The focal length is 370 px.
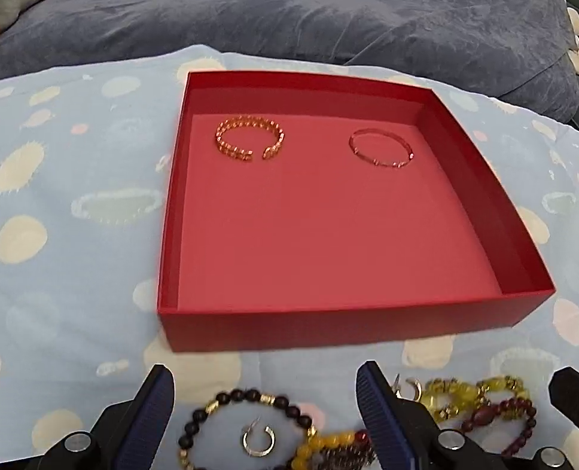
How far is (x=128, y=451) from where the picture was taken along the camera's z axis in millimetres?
68

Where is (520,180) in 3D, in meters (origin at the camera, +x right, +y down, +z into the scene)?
(0.261, -0.067, 0.355)

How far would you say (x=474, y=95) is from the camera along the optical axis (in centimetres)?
48.1

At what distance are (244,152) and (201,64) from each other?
0.630ft

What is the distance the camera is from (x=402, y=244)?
0.868ft

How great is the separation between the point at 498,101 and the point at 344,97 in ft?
1.05

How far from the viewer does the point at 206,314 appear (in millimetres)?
157

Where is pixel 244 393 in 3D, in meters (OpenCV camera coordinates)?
(-0.023, 0.083, 0.180)

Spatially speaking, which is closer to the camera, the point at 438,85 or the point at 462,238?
the point at 462,238

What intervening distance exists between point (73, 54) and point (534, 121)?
95.8 centimetres

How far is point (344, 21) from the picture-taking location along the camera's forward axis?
0.78 metres

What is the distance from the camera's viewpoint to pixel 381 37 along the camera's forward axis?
80.1 centimetres

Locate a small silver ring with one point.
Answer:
(258, 440)

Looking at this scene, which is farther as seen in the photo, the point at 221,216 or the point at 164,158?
the point at 164,158

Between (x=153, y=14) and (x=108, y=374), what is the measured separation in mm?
835

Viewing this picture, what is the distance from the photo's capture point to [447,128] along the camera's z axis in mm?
319

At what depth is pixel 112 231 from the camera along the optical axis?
238 millimetres

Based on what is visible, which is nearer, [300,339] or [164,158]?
[300,339]
